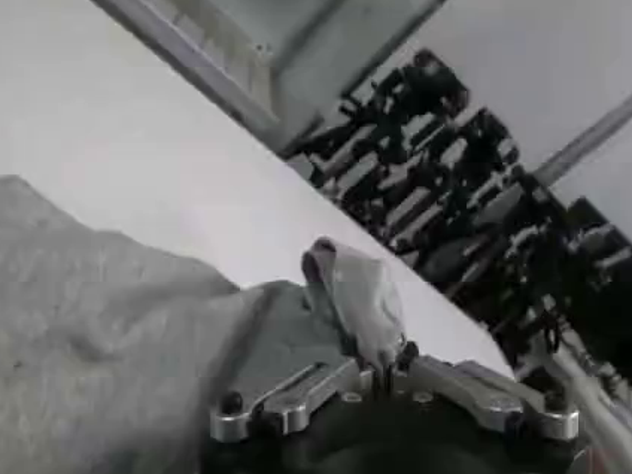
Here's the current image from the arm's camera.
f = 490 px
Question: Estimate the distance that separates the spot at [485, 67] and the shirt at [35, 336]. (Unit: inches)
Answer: 64.3 in

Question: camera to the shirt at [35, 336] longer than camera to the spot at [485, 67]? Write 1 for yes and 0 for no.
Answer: 0

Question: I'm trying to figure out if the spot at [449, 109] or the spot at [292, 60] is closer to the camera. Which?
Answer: The spot at [449, 109]

